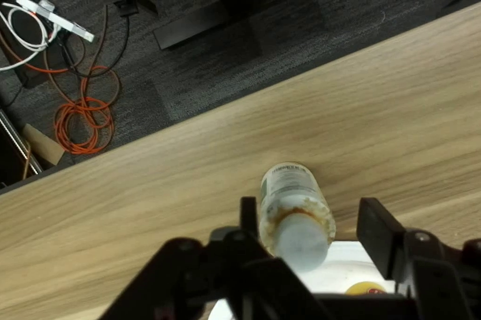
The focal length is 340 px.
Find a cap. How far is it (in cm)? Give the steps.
Position in the image: (300, 237)
Opposite edges: (279, 223), (323, 261)
Apparent size = sqrt((323 - 279)^2 + (261 - 223)^2) = 58 px
True size: about 2.8 cm
Depth = focal length * true size / apparent size = 340 * 2.8 / 58 = 16.4 cm
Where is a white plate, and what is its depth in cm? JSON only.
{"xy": [348, 268], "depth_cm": 27.2}
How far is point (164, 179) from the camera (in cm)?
26.5
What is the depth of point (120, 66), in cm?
127.9
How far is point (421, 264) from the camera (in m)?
0.10
